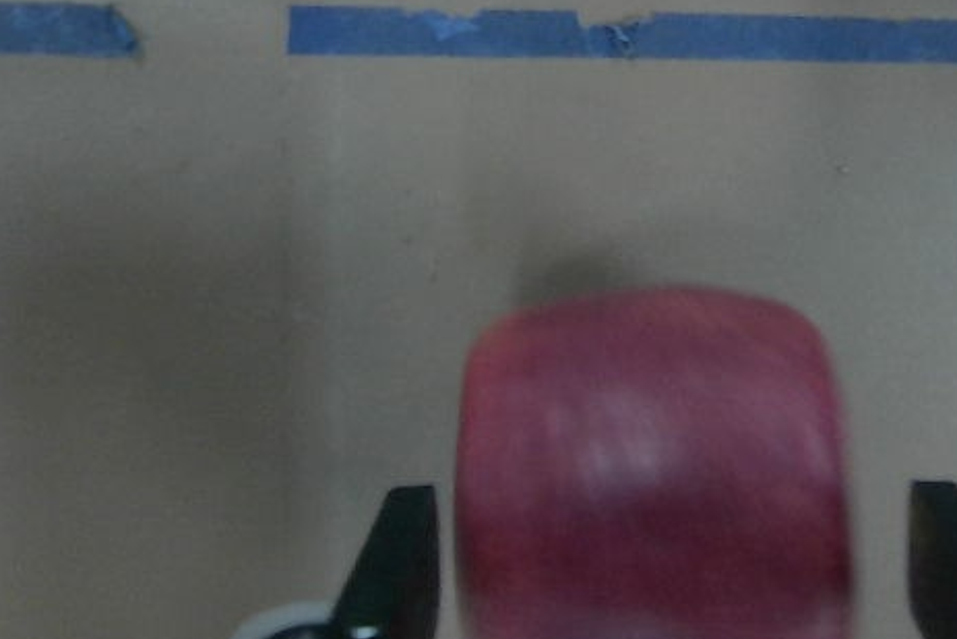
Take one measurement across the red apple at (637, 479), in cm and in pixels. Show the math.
Actual span: about 6.4 cm
Edges: (457, 479), (842, 479)
Span in pixels = 842 - 457 = 385 px
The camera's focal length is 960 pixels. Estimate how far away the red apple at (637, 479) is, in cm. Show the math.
Distance = focal length * actual span / span in pixels = 960 * 6.4 / 385 = 16.0 cm
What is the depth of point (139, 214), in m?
0.193
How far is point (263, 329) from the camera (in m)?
0.199
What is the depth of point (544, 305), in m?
0.207
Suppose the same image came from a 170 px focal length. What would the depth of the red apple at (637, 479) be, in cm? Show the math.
Distance = focal length * actual span / span in pixels = 170 * 6.4 / 385 = 2.8 cm
